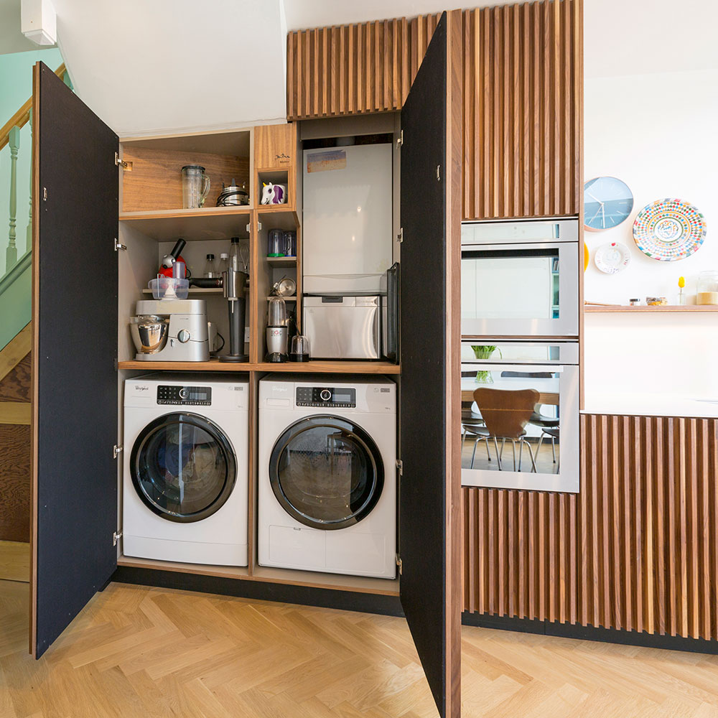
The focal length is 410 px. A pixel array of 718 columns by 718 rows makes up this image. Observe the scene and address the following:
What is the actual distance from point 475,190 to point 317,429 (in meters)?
1.27

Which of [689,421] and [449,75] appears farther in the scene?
[689,421]

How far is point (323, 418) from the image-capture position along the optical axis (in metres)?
1.92

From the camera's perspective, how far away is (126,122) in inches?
79.0

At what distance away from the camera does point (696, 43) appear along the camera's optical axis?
2.01 meters

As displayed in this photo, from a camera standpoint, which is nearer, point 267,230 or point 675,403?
point 675,403

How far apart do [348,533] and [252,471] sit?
54cm

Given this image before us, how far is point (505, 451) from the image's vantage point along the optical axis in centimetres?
174

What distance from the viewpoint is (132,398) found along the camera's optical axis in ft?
6.68

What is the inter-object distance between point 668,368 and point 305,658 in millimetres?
2333

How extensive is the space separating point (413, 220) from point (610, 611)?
5.78 feet

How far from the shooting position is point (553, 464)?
1688mm

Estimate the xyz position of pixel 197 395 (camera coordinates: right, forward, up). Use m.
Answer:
(-0.79, 1.99, -0.18)

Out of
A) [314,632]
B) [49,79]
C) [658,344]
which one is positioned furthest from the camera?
[658,344]

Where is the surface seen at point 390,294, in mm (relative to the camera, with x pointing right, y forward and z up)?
(152, 1996, 317)

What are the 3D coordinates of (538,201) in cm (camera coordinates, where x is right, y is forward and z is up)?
(75, 171, 66)

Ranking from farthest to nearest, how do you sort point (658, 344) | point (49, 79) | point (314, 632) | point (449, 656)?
1. point (658, 344)
2. point (314, 632)
3. point (49, 79)
4. point (449, 656)

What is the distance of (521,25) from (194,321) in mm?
1983

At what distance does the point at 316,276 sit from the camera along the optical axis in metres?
2.27

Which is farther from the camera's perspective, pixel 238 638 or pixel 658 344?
pixel 658 344

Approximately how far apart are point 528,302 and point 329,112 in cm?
128

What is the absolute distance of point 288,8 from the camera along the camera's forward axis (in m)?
1.81

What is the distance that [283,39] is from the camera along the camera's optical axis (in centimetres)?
185
